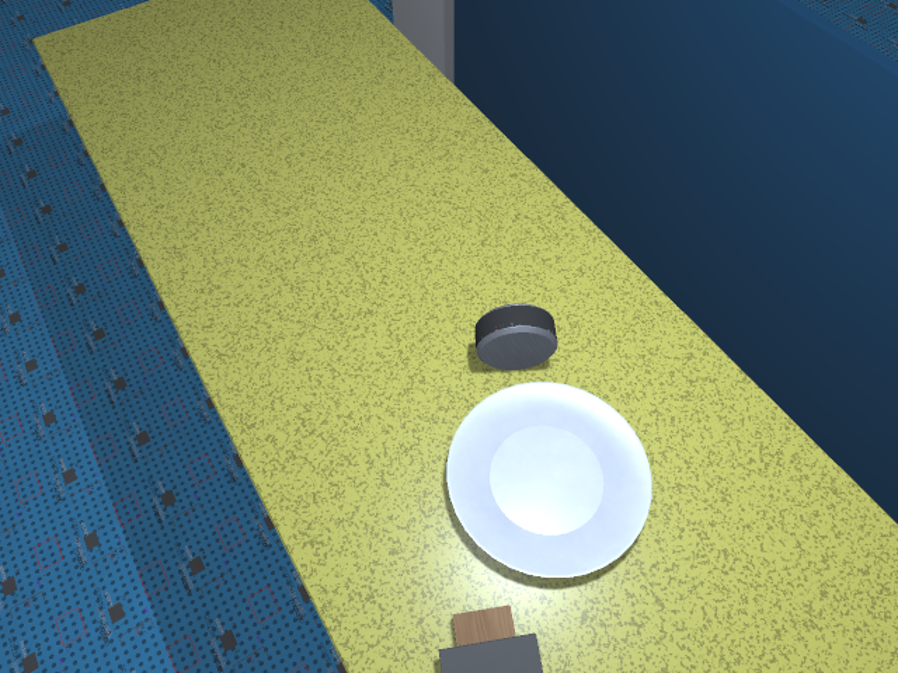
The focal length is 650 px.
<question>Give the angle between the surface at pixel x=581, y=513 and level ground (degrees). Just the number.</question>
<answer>0</answer>
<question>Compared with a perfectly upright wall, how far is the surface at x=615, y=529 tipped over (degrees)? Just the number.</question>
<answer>66</answer>
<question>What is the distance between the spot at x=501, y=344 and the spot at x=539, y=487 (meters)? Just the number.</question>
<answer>0.147</answer>
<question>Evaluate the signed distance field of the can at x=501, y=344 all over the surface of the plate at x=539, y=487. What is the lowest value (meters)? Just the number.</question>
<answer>0.025</answer>
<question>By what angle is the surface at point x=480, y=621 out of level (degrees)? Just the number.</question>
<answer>0</answer>
